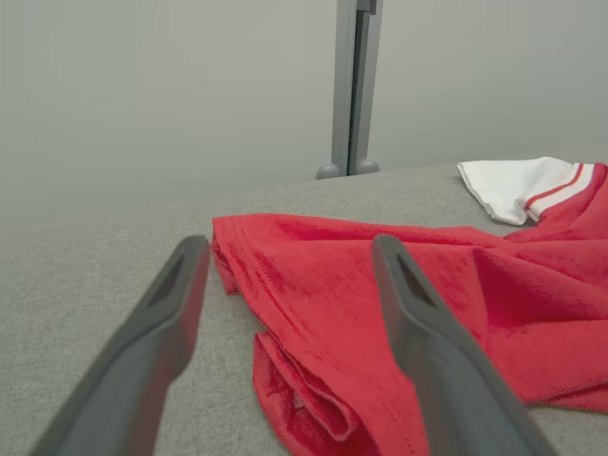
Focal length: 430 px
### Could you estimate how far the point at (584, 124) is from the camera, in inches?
30.7

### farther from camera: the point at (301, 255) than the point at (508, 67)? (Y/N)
N

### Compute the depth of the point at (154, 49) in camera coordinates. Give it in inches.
21.6

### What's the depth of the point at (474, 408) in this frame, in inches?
2.5

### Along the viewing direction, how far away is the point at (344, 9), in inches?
22.9

